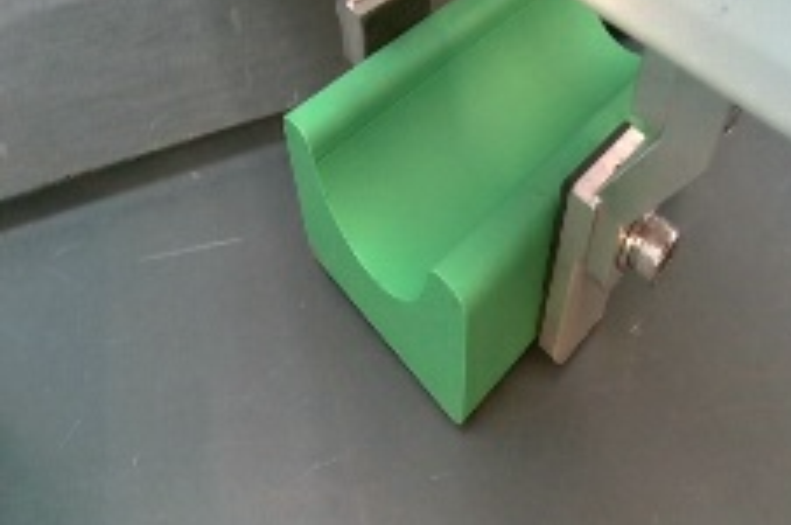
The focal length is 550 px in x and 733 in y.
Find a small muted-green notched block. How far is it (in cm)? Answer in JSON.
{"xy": [432, 176], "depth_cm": 13.8}
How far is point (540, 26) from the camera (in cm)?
16.2
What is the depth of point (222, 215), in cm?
16.5
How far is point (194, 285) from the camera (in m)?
0.153
